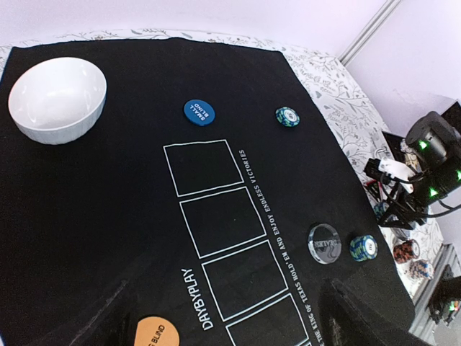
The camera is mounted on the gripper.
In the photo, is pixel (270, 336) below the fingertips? yes
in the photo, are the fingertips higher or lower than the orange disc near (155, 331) higher
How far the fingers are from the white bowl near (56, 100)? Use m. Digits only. 0.304
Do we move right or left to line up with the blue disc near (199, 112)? left
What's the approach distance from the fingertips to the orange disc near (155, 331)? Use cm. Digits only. 5.1
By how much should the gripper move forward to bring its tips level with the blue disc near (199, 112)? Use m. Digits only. 0.299
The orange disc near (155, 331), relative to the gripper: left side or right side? left
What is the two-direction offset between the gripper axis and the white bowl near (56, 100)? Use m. left by 0.219; up by 0.059
